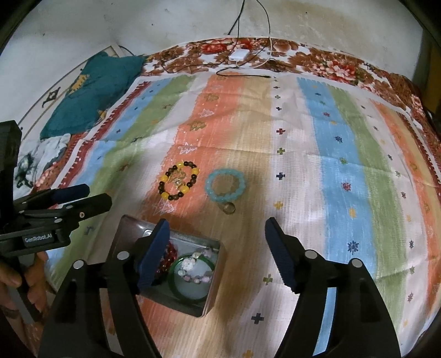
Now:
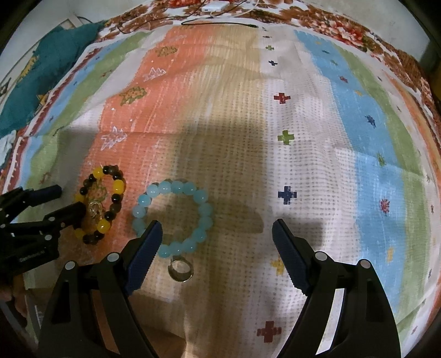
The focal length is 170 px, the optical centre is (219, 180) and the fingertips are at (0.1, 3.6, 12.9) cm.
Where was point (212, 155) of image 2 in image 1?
[245, 158]
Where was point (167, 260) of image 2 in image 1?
[221, 204]
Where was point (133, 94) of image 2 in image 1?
[197, 125]
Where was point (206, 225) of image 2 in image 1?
[242, 187]
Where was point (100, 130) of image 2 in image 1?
[175, 143]
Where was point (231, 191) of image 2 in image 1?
[254, 173]
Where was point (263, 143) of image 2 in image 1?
[270, 153]
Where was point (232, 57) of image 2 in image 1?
[254, 105]
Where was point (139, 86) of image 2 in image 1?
[199, 120]
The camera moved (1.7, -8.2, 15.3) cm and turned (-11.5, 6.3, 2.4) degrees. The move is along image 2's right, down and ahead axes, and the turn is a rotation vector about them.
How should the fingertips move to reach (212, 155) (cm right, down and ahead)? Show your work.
Match in image 1: (245, 158)
Lens distortion: small
Corrected for the turn = (245, 158) rotated by (11.5, -6.3, -2.4) degrees = (225, 122)
Parallax in y = 122 - 155 = -33 px
Pixels from centre = 122 - 180 = -58 px
Depth = (focal length * move down - pixels from centre * move ahead) / parallax = (170 * (-8.2) - (-58) * 15.3) / (-33) = (-1394 - (-887.4)) / (-33) = -506.6 / (-33) = 15.4 cm
Right of the camera = (x - centre x) * depth / focal length = (212 - 219) * 15.4 / 170 = -0.6 cm
Down from the camera = (y - centre y) * depth / focal length = (155 - 180) * 15.4 / 170 = -2.3 cm
From the fingertips = (right, down, depth) - fingertips = (-0.6, -2.3, 15.4) - (0.1, 3.6, 12.9) = (-0.7, -5.9, 2.5) cm
Would the fingertips close on that exact spot? no
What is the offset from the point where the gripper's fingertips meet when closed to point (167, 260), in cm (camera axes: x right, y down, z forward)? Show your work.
Match in image 1: (221, 204)
Lens distortion: too large to triangulate
Depth by eye: about 12.1 cm
Right of the camera: about -4.2 cm
Down from the camera: about 6.4 cm
From the fingertips = (right, down, depth) - fingertips = (-4.2, 6.4, 12.1) - (0.1, 3.6, 12.9) = (-4.3, 2.8, -0.8) cm
Would the fingertips close on that exact spot? no
